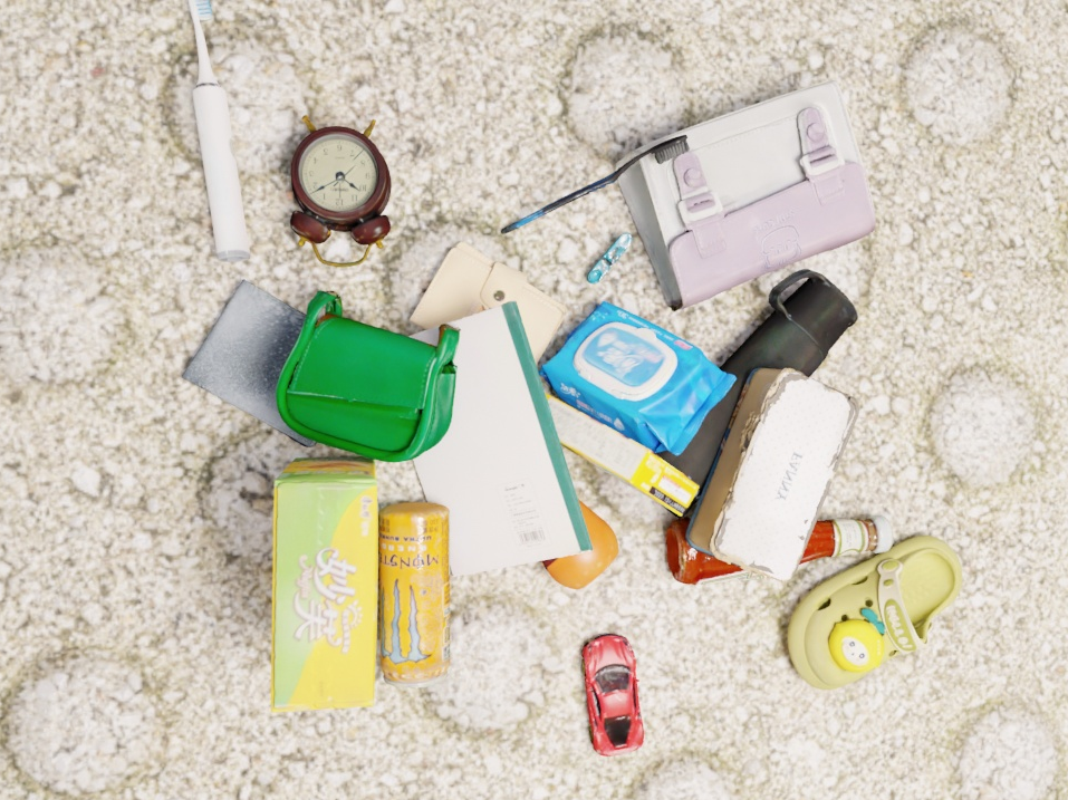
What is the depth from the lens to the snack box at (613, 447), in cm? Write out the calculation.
Edges: (549, 406), (697, 495)
Physical size parallel to the image plane: about 14.1 cm
Size in pixels = sqrt((697 - 549)^2 + (495 - 406)^2) = 173 px
Focal length: about 1020 px
Distance = focal length * physical size / size in pixels = 1020 * 14.1 / 173 = 83.1 cm
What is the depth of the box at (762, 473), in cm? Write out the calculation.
Edges: (811, 378), (733, 564)
Physical size parallel to the image plane: about 16.9 cm
Size in pixels = sqrt((811 - 733)^2 + (564 - 378)^2) = 202 px
Distance = focal length * physical size / size in pixels = 1020 * 16.9 / 202 = 85.3 cm
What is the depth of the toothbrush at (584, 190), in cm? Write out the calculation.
Edges: (500, 230), (687, 143)
Physical size parallel to the image plane: about 17.1 cm
Size in pixels = sqrt((687 - 500)^2 + (230 - 143)^2) = 206 px
Distance = focal length * physical size / size in pixels = 1020 * 17.1 / 206 = 84.7 cm
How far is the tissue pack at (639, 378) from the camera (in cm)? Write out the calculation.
Edges: (567, 338), (706, 416)
Physical size parallel to the image plane: about 13.4 cm
Size in pixels = sqrt((706 - 567)^2 + (416 - 338)^2) = 159 px
Distance = focal length * physical size / size in pixels = 1020 * 13.4 / 159 = 86.0 cm
